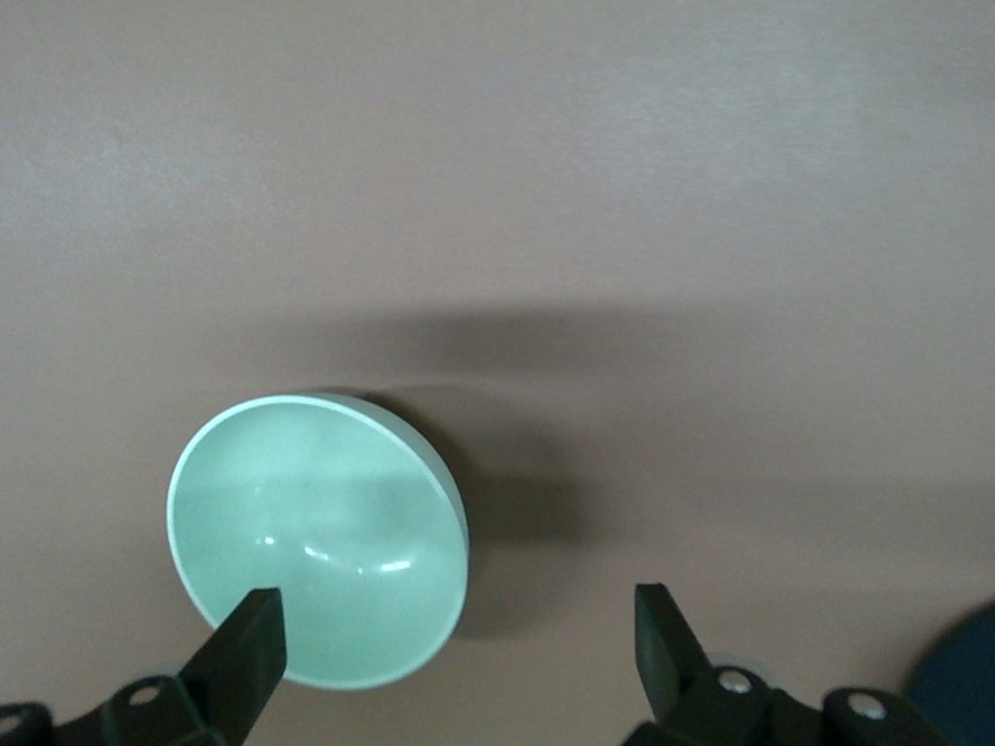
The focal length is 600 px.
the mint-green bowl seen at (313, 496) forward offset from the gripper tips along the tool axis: 5.2 inches
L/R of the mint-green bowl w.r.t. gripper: Left
